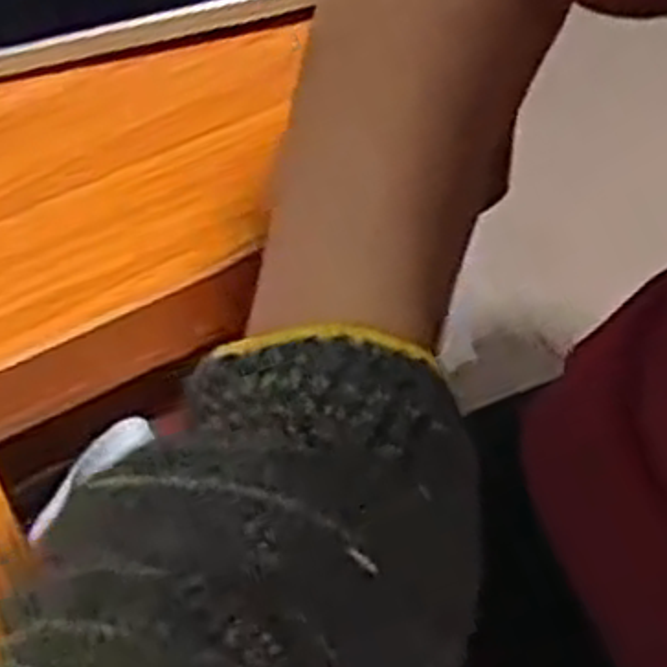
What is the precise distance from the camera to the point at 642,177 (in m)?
0.814

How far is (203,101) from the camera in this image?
16.45 inches

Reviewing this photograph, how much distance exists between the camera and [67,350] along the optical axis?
35.9 cm

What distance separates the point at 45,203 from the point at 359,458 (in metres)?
0.200

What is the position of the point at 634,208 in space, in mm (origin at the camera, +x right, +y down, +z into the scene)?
(197, -82, 827)

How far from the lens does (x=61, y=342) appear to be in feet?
1.167

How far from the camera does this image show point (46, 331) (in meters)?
0.356

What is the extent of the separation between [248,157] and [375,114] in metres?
0.115

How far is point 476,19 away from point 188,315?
0.130 metres

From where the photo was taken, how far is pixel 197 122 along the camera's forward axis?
0.411 metres

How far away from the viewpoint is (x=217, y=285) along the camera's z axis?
37.5 centimetres

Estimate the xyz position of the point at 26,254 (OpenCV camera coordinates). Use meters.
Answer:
(-0.095, -0.025, 0.376)

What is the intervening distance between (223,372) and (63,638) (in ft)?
0.263

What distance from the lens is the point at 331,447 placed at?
0.229 meters

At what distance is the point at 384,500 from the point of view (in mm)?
223

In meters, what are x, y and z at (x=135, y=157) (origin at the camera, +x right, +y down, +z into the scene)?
(-0.066, -0.058, 0.402)

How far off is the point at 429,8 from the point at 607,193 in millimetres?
544
